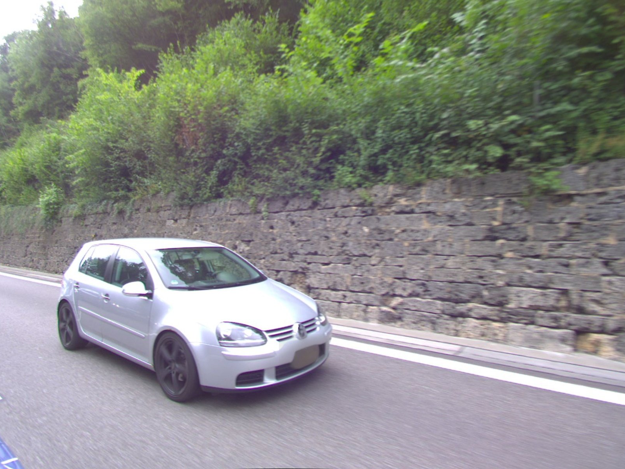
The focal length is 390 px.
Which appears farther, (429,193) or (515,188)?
(429,193)

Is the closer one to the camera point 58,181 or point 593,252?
point 593,252

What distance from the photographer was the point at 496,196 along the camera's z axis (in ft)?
18.4

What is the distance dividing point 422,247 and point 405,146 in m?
1.83

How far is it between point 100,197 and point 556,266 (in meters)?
13.8

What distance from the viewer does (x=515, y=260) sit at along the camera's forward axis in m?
5.22

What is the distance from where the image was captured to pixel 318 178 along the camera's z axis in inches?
309

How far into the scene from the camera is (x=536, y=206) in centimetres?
531

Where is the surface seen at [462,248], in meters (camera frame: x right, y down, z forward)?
(2.12, 0.19, 5.69)

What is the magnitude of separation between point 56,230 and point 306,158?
1361 centimetres

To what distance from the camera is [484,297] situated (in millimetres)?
5352

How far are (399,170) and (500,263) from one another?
2242 mm

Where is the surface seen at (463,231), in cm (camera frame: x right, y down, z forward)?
(215, -4, 572)

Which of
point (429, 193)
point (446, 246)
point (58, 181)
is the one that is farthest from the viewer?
point (58, 181)

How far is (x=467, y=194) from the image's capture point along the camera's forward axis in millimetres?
5863

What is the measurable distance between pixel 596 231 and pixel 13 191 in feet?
88.6

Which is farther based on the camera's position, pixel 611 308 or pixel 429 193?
pixel 429 193

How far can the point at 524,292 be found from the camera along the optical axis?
510 centimetres

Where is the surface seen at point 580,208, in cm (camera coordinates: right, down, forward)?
(325, -30, 496)

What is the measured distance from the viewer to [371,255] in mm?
6513

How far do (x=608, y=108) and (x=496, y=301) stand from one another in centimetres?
281

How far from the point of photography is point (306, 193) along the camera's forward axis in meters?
7.77

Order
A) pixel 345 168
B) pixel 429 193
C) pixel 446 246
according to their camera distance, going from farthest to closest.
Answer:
pixel 345 168, pixel 429 193, pixel 446 246
